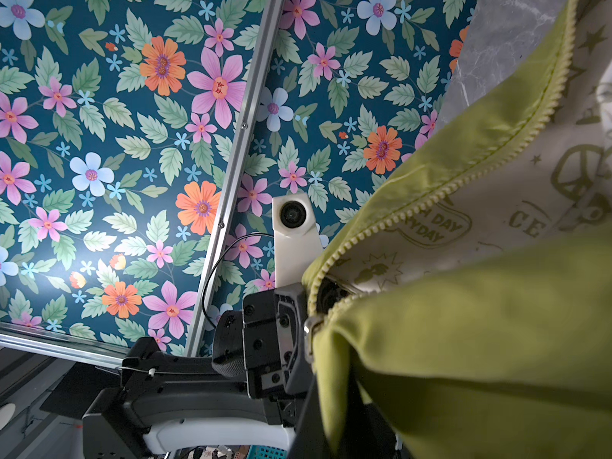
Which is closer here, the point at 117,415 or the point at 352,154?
the point at 117,415

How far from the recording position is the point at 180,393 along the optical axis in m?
0.316

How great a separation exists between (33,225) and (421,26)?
36.75 inches

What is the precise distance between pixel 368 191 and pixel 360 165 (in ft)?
0.207

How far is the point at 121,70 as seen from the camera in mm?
541

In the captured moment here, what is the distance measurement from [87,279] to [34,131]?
307 millimetres

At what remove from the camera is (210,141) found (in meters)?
0.581

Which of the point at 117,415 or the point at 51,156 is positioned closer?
the point at 117,415

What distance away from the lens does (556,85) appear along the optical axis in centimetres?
9.7

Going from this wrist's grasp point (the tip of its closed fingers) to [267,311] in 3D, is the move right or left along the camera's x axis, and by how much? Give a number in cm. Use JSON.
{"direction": "left", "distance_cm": 3.7}

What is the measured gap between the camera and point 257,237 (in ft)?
2.100

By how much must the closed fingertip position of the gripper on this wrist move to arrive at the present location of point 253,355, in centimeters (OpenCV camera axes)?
(-4.6, 4.0, 10.2)

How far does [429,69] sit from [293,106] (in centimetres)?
31.8

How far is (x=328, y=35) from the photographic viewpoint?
21.00 inches

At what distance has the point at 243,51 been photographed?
1.758 ft

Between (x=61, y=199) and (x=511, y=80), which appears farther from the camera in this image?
(x=61, y=199)

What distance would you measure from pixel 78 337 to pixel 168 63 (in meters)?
0.638

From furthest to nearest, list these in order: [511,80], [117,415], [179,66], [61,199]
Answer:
1. [61,199]
2. [179,66]
3. [117,415]
4. [511,80]

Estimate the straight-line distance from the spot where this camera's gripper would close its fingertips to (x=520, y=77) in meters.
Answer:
0.155

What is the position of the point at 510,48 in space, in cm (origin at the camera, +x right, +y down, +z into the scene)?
(29.2, -24.2, 33.1)

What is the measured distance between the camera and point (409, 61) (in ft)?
1.784

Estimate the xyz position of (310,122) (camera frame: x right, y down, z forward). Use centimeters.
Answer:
(1.5, -22.9, 57.6)

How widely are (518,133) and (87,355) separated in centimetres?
88.7

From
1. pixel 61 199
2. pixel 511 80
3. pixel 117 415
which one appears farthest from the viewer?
pixel 61 199

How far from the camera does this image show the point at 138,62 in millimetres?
538

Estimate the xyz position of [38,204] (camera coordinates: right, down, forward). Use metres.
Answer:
(-0.562, -0.051, 0.605)

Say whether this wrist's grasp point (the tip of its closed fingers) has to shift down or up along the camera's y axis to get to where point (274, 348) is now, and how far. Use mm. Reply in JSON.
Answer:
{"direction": "down", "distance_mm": 35}
